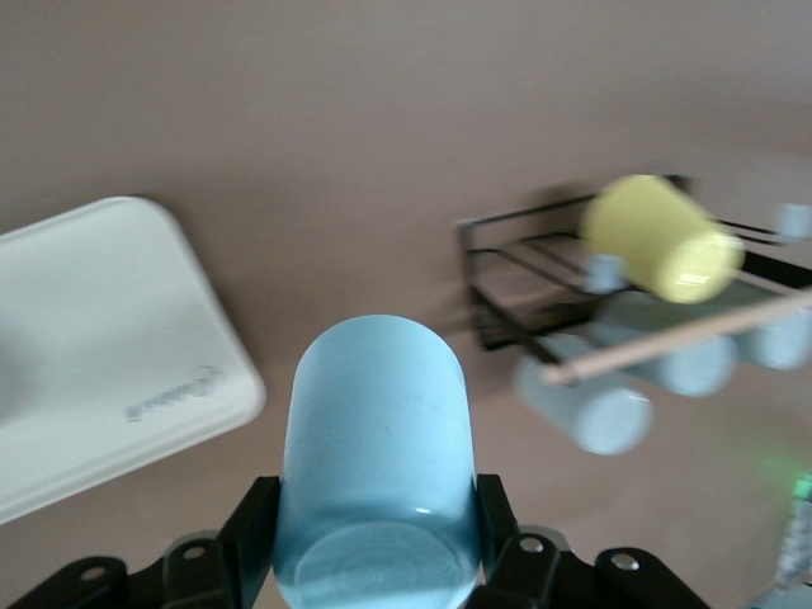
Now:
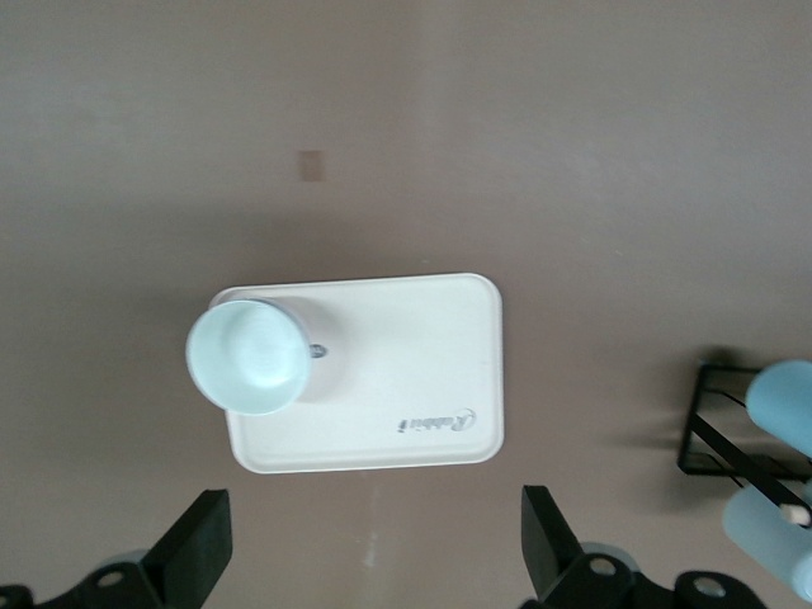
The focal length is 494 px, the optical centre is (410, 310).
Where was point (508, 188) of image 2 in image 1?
[112, 62]
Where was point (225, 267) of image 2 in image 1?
out of view
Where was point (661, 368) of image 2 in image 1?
[417, 242]
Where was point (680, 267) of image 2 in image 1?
[391, 110]
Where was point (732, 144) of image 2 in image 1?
out of view
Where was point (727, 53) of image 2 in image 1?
out of view
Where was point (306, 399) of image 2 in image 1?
out of view
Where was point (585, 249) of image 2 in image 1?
[260, 120]
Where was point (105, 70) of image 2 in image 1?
out of view
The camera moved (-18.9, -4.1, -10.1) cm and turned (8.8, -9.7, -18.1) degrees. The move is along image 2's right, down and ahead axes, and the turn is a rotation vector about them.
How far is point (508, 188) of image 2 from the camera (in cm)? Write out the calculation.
Same point in image 1: (112, 62)
Lens distortion: small
With the camera's turn undone = (112, 62) rotated by (-8.8, 9.7, 18.1) degrees = (297, 107)
Disparity in x = 297 − 508 = -211 px
Pixels from centre = 297 − 410 = -113 px
Depth = (focal length × move right − pixels from centre × move ahead) ÷ disparity = (494 × (-18.9) − (-113) × (-10.1)) ÷ (-211) = (-9336.6 − 1141.3) ÷ (-211) = -10477.9 ÷ (-211) = 49.7 cm
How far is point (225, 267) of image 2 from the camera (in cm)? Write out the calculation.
Same point in image 1: out of view, so can't triangulate
Estimated depth ≈ 51.6 cm
